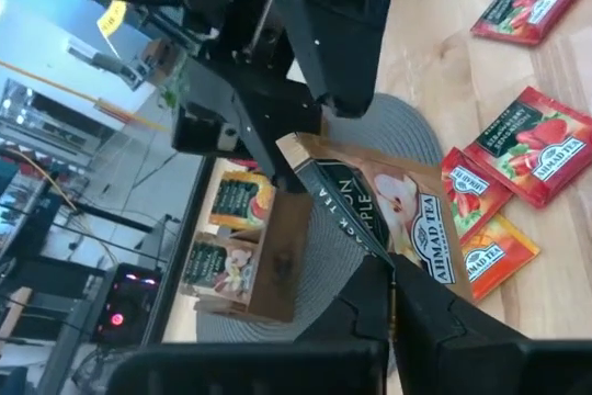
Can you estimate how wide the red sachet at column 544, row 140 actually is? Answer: ~65 mm
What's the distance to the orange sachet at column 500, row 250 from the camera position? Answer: ~224 mm
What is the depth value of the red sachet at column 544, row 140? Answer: ~233 mm
